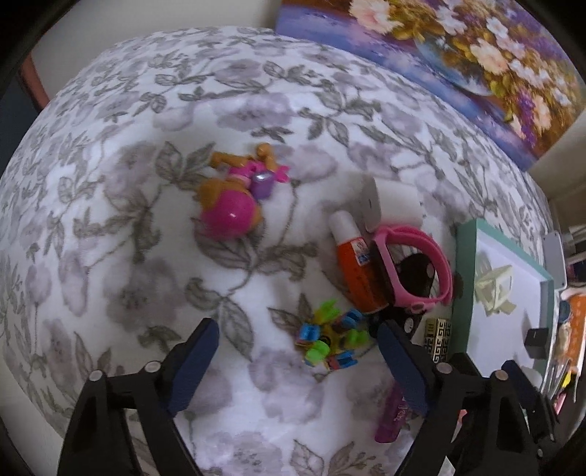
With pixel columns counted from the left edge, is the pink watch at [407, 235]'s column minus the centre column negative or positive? positive
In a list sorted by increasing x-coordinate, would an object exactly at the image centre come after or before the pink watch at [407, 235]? before
